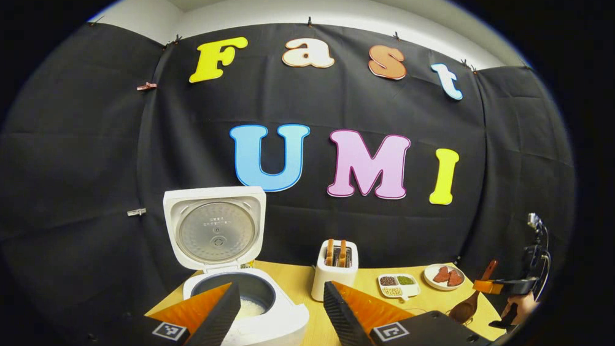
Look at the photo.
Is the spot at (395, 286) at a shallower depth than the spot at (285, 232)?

Yes

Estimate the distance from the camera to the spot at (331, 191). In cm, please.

81.7 cm

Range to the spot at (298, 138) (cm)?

81.2 cm

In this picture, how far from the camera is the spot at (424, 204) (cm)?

81.3 cm

